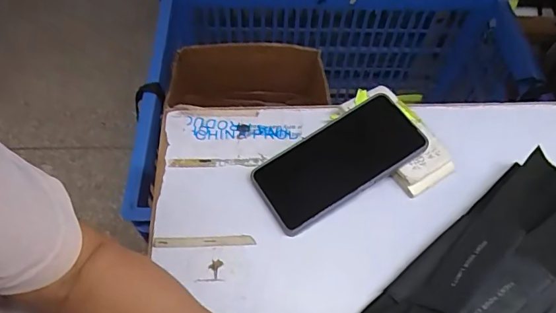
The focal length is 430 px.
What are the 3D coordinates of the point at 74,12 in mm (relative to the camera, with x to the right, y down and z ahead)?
(-755, -533, 1601)

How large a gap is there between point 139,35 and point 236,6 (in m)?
0.51

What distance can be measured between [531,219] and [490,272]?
2.76 inches

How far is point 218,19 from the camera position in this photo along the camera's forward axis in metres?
1.08

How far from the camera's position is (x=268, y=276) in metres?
0.39

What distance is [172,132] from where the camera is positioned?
45.8 centimetres

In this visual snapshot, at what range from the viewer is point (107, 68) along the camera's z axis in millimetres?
1434

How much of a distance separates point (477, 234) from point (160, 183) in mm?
297

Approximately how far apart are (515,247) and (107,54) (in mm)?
1403

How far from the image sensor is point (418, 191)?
43.0 cm

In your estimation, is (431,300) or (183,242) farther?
(183,242)

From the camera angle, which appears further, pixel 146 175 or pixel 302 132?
pixel 146 175

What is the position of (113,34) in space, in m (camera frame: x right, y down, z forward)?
(-0.557, -0.414, 1.467)

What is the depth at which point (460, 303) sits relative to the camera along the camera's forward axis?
1.039ft

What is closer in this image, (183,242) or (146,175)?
(183,242)

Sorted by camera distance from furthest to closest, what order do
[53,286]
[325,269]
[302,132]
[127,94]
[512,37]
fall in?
[127,94], [512,37], [302,132], [325,269], [53,286]

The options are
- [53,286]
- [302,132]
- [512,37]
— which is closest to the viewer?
[53,286]

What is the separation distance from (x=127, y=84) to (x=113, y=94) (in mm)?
56

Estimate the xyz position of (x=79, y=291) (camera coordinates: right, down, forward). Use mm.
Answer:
(-136, 92, 295)

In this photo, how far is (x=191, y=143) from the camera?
454mm

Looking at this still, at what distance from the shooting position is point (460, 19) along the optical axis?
109.8 cm

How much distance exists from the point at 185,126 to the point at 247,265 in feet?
0.55

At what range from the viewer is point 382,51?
1.20 meters
